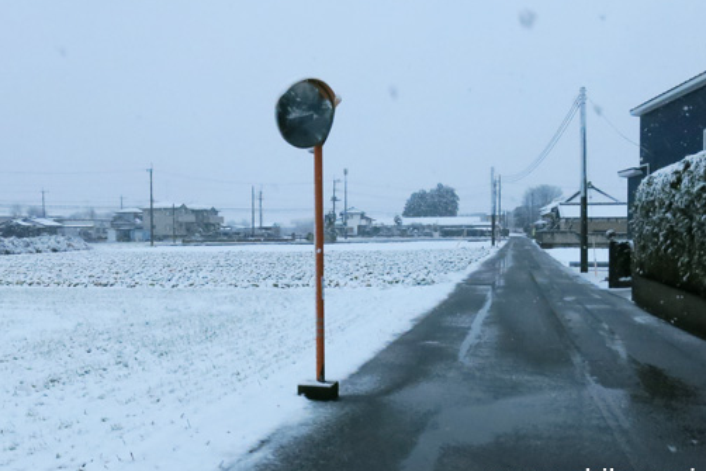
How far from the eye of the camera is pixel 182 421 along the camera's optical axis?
5.05m

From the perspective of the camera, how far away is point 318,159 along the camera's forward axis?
18.7 feet

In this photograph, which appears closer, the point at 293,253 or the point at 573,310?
the point at 573,310

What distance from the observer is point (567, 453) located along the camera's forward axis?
165 inches

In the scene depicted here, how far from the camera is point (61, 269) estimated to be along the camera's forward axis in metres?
24.7

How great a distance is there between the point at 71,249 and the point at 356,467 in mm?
49547

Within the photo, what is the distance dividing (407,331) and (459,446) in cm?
519

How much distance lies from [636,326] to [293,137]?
759cm

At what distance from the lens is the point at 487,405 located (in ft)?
17.7

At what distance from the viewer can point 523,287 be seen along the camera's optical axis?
53.4ft

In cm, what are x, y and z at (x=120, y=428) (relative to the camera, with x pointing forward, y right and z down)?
(505, -215, 178)

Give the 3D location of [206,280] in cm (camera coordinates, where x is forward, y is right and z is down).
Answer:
(1912, -517, 158)

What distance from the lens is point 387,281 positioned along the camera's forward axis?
58.5ft

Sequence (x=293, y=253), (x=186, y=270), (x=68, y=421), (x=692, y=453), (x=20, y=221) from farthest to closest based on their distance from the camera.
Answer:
(x=20, y=221) > (x=293, y=253) > (x=186, y=270) > (x=68, y=421) > (x=692, y=453)

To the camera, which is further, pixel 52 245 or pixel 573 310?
pixel 52 245

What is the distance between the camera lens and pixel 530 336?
29.3 ft

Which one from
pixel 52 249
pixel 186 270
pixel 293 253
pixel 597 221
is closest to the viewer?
pixel 186 270

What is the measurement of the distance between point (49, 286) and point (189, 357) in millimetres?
13031

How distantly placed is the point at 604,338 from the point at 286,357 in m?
5.14

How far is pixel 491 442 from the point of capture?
4.45 m

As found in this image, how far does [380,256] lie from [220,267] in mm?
11068

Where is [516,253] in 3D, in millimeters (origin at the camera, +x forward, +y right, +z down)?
(36865, 11117, 1237)

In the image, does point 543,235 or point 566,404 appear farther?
point 543,235
